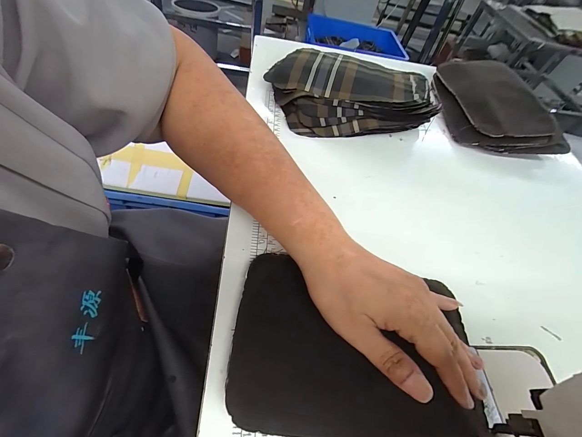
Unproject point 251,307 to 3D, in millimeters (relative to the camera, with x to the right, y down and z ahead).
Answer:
(-31, 71, 218)

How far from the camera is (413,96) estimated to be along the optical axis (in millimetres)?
351

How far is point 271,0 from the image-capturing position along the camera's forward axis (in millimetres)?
2318

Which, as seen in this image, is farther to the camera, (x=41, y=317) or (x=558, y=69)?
(x=558, y=69)

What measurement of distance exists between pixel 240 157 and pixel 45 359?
0.176 m

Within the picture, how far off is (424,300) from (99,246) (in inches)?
9.33

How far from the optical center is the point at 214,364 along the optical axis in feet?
0.645

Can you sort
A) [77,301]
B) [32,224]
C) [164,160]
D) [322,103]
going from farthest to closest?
[164,160] → [322,103] → [77,301] → [32,224]

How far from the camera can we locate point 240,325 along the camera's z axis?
0.686ft

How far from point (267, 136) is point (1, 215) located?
175mm

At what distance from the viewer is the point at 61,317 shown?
0.539ft

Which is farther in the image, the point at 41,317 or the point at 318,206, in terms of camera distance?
the point at 318,206

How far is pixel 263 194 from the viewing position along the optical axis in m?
0.223

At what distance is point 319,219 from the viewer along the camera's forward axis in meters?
0.215

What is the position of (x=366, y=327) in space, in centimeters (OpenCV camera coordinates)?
(5.2, 7.5, 18.9)

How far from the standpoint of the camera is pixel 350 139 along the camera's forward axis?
376 mm

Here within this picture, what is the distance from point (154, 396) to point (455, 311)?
338 mm

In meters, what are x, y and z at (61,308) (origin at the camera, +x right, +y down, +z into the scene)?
(-0.139, 0.054, 0.165)

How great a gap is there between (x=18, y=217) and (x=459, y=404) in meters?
0.306

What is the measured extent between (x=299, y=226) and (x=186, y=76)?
0.519 feet

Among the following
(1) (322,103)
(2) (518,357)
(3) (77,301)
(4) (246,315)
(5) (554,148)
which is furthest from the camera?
(5) (554,148)

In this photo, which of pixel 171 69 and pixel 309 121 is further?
pixel 309 121

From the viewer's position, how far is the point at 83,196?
0.631 feet
